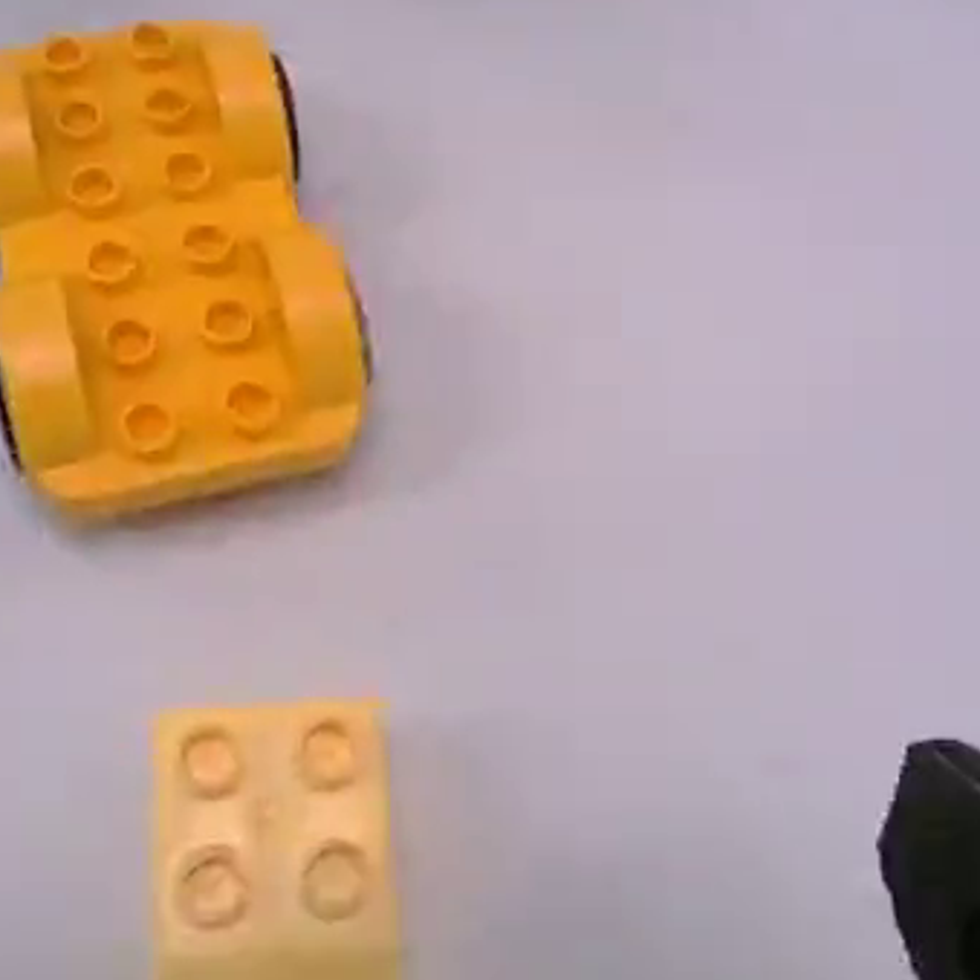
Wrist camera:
Question: Which way and how far, horizontally and vertically, to line the fingers up with the small block? Give it in millimeters.
Answer: left by 9 mm, down by 46 mm

Question: Does the TCP fall short of the small block after 60 mm along its heading? Write 1 for yes and 0 for no.
Answer: 0

